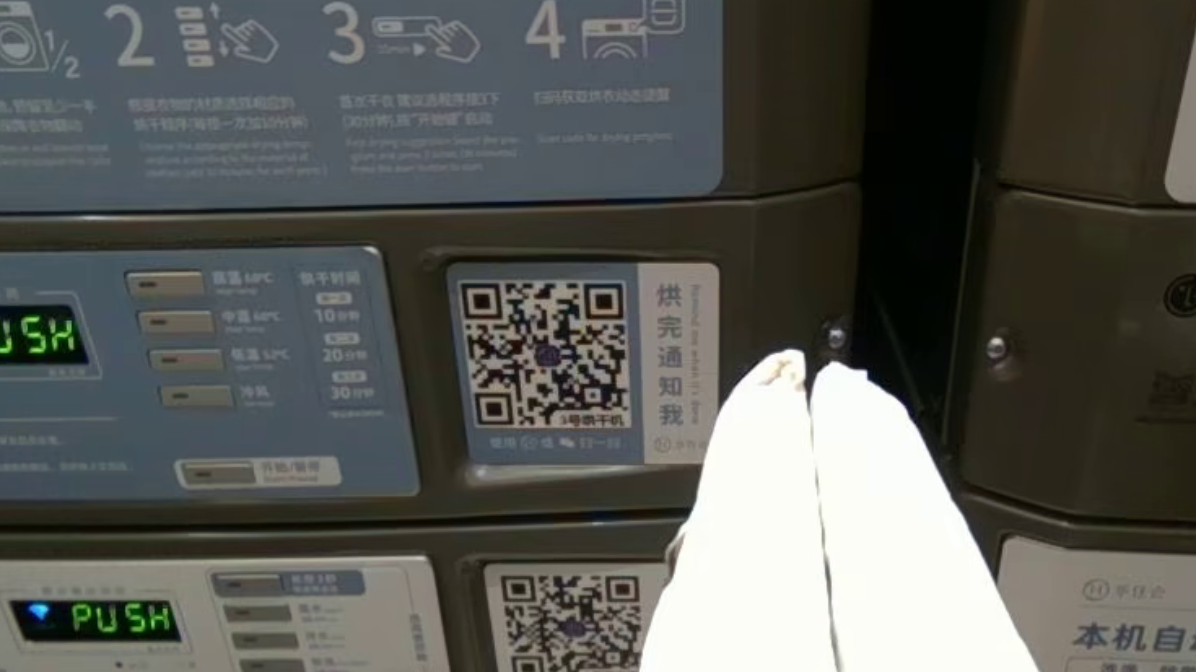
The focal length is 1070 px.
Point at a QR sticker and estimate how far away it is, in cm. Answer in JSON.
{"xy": [547, 329], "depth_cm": 40.6}
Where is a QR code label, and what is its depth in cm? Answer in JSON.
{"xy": [568, 606], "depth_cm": 47.5}
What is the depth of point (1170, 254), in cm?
38.1
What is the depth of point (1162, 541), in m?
0.443
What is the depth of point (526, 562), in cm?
46.0
